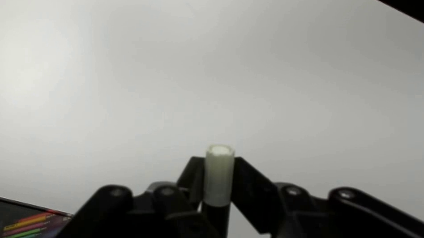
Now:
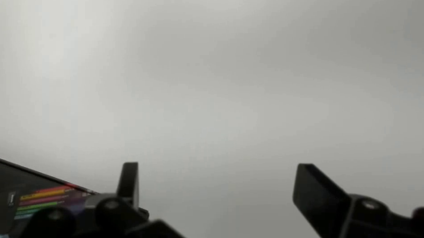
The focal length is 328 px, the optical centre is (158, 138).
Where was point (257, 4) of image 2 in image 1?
[214, 22]
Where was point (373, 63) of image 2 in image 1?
[323, 69]
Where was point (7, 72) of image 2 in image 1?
out of view
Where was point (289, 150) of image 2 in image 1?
[253, 157]
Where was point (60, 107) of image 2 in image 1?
[35, 136]
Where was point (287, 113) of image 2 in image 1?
[249, 122]
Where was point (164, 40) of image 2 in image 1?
[130, 63]
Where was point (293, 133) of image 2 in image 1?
[256, 141]
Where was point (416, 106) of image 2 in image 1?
[363, 106]
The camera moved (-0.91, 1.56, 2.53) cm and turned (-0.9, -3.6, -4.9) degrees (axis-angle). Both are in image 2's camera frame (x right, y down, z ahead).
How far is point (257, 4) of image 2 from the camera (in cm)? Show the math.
Match in image 1: (214, 22)
Lens distortion: small
Corrected for the turn = (214, 22) rotated by (0.9, 3.6, 4.9) degrees = (246, 21)
Disparity in y = 21 − 4 = 17 px
Pixels from centre = 21 − 138 = -117 px
Depth = (focal length × move down − pixels from centre × move ahead) ÷ disparity = (328 × 1.56 − (-117) × 2.53) ÷ 17 = (511.68 − (-296.01)) ÷ 17 = 807.69 ÷ 17 = 47.5 cm
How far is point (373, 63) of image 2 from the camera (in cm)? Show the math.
Match in image 1: (323, 69)
Lens distortion: small
Corrected for the turn = (323, 69) rotated by (0.9, 3.6, 4.9) degrees = (356, 77)
Disparity in x = 356 − 373 = -17 px
Pixels from centre = 356 − 158 = 198 px
Depth = (focal length × move right − pixels from centre × move ahead) ÷ disparity = (328 × (-0.91) − 198 × 2.53) ÷ (-17) = (-298.48 − 500.94) ÷ (-17) = -799.42 ÷ (-17) = 47.0 cm
